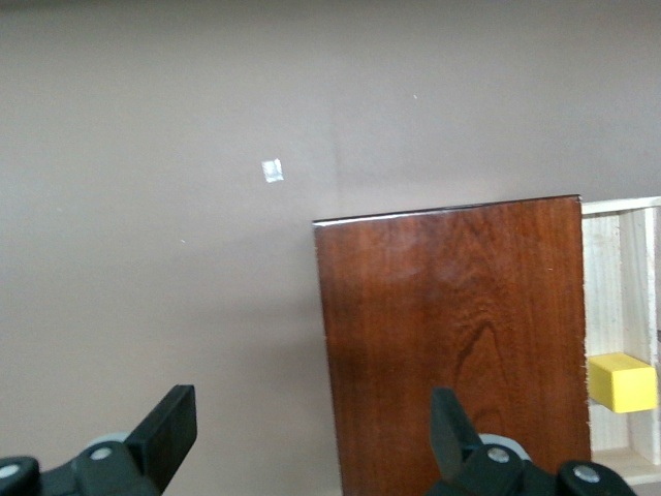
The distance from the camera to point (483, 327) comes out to 38.4 cm.
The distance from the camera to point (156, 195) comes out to 58.1 cm.
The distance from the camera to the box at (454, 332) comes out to 38.5 cm.
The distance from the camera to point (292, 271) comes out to 59.3 cm.
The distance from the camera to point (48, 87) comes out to 56.6 cm.
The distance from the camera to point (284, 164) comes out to 57.9 cm.
